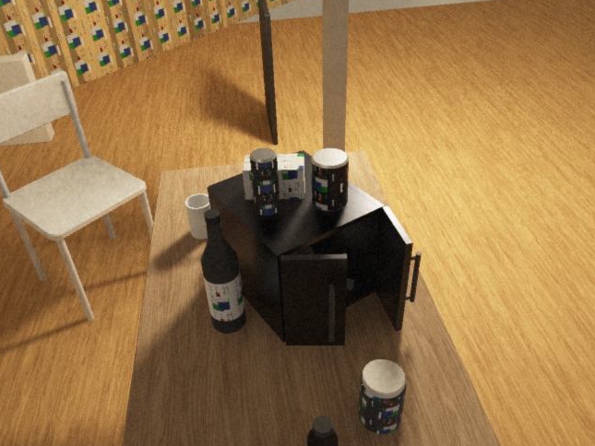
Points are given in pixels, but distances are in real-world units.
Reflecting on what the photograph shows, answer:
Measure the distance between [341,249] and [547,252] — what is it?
150.3 centimetres

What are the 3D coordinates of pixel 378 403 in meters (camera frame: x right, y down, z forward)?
(0.137, 0.305, 0.906)

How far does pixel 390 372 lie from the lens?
0.93 meters

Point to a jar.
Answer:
(381, 396)

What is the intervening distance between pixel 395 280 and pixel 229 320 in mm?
360

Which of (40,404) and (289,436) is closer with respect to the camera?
(289,436)

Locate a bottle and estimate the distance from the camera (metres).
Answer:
[221, 278], 1.059 metres

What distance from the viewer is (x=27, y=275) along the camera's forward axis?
2.39 m

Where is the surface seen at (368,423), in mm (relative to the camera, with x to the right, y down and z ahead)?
(126, 358, 956)

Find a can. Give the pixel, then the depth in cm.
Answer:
(329, 179), 103.6 cm

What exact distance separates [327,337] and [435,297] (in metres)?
1.22

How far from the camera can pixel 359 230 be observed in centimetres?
119.2

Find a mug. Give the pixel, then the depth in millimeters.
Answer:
(197, 214), 1371 millimeters

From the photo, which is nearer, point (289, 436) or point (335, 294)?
point (289, 436)

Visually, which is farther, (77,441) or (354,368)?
(77,441)

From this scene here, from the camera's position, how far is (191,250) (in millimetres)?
1387

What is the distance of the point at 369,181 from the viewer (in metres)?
1.61

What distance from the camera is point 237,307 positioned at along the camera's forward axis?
1127 millimetres

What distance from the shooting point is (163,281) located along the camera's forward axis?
129.6cm

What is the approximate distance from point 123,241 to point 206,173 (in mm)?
1073

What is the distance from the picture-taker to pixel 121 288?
7.556ft
